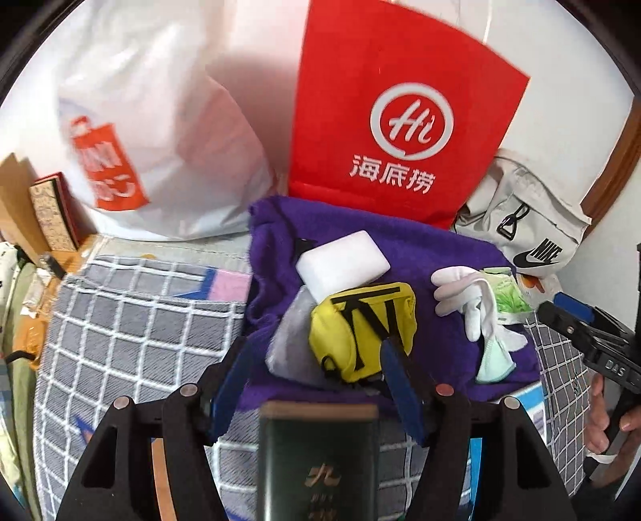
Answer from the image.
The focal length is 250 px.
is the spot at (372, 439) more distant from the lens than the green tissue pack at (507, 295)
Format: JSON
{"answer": false}
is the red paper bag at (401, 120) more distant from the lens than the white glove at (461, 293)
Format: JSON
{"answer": false}
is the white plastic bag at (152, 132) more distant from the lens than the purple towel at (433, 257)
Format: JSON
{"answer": false}
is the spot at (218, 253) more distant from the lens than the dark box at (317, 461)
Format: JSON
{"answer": true}
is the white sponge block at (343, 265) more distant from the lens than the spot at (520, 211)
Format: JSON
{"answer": false}
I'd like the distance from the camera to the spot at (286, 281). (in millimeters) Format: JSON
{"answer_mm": 239}
